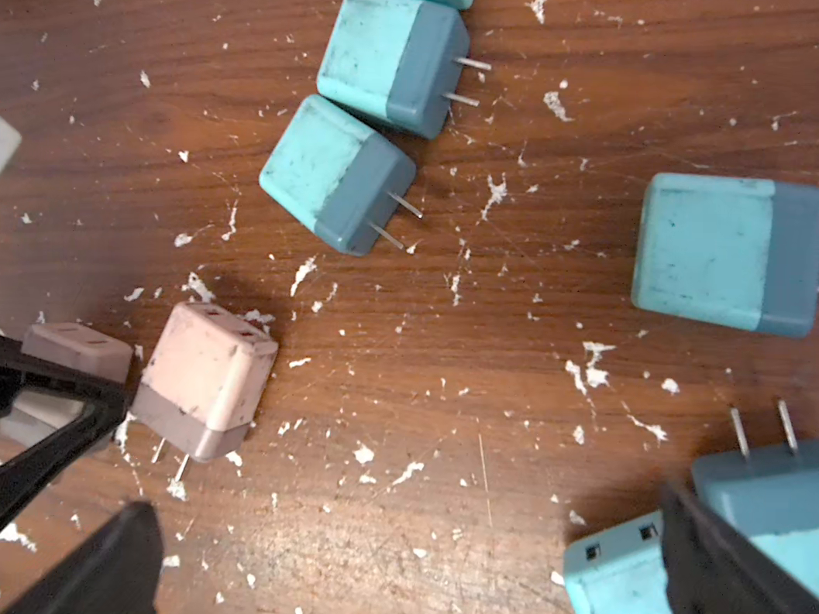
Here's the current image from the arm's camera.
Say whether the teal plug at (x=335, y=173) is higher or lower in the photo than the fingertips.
Higher
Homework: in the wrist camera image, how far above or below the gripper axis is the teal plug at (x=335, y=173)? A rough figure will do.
Up by 2 cm
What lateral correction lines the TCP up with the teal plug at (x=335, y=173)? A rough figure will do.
Left by 2 cm
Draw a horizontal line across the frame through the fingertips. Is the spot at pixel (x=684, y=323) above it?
Yes
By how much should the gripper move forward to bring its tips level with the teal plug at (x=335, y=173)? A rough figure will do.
12 cm
